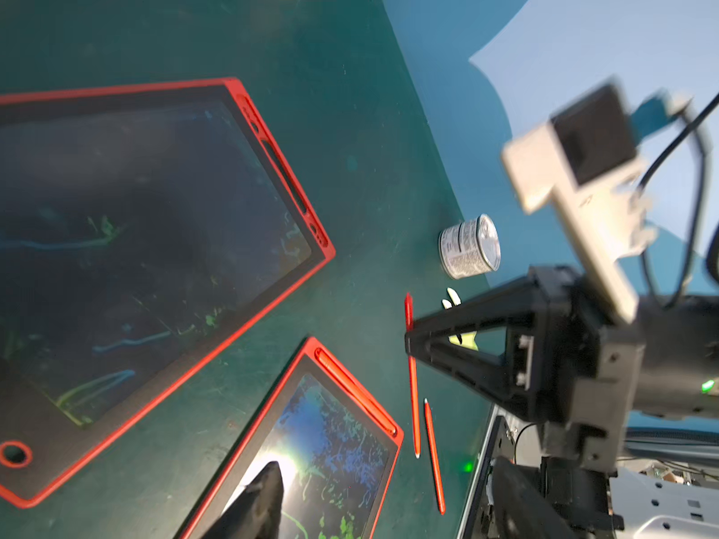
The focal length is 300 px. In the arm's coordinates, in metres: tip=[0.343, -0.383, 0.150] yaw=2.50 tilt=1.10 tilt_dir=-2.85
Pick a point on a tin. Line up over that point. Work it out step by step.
Tin: at (469, 247)
Spot straight below the gripper: (216, 433)
Offset right in the image ≈ 0.259 m
Offset up in the image ≈ 0.192 m
Image right, in the arm's axes = (cos(yaw), sin(yaw)) = (cos(2.50), sin(2.50)) = (-0.801, 0.598)
Image up, in the arm's axes = (-sin(yaw), cos(yaw)) = (-0.598, -0.801)
Move = offset right × image right + offset up × image up = 0.259 × (-0.801, 0.598) + 0.192 × (-0.598, -0.801) = (-0.322, 0.001) m
Goal = tip + move = (0.343, -0.383) + (-0.322, 0.001) = (0.021, -0.382) m
Distance to move = √((-0.322)² + 0.001²) = 0.322 m
Already lined up (within 0.02 m)? 0.322 ≥ 0.02, so no
